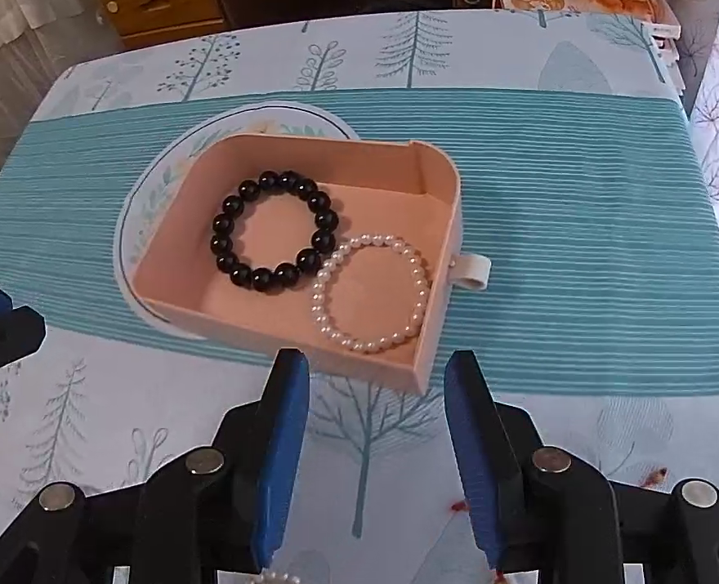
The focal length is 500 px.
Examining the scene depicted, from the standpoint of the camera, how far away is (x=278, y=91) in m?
0.40

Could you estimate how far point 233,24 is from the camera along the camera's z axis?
0.98 meters

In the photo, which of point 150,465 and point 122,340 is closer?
point 150,465

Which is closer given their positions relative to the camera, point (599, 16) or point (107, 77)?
point (599, 16)

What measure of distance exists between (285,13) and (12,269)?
0.95 meters

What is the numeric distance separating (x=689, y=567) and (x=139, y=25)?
51.05 inches

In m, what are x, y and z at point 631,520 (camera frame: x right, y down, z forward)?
(0.045, 0.040, 0.070)

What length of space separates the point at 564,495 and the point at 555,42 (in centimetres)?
40.3

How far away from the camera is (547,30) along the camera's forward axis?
0.37m

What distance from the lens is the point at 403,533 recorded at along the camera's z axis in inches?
9.08

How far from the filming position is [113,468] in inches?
10.79

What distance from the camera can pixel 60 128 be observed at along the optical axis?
0.45m

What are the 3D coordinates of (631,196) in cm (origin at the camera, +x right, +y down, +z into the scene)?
(17.5, -5.9, 28.6)

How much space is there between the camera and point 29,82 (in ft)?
3.53

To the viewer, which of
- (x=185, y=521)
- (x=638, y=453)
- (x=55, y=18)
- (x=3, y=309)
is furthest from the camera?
(x=55, y=18)

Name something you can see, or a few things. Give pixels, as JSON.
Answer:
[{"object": "black bead bracelet", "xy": [274, 231]}, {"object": "white pearl bracelet", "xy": [372, 292]}, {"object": "pink tray", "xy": [190, 300]}]

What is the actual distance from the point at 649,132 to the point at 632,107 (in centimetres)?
2.7

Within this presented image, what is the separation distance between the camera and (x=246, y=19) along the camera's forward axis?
3.261ft
